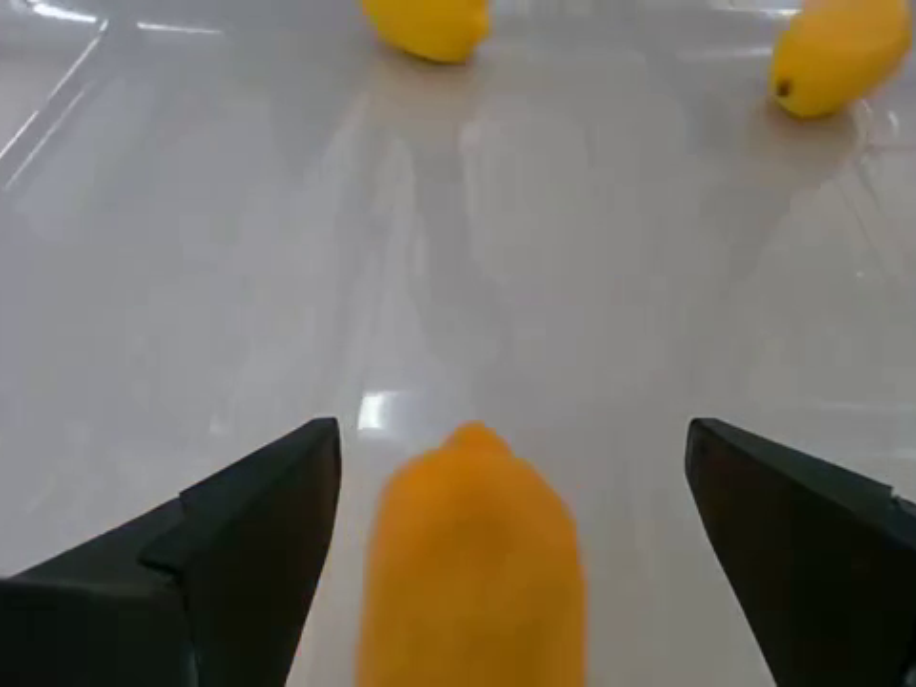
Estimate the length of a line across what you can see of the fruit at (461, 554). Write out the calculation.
Real span: about 4.3 cm
Edges: (367, 554), (579, 554)
Apparent span = 579 - 367 = 212 px
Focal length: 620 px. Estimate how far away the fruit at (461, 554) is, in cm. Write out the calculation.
Distance from the camera = focal length * real span / apparent span = 620 * 4.3 / 212 = 12.6 cm
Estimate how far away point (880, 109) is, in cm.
31.1
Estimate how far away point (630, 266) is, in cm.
23.6
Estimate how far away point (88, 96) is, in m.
0.30
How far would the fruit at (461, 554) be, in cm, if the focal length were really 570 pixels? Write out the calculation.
Distance from the camera = focal length * real span / apparent span = 570 * 4.3 / 212 = 11.6 cm
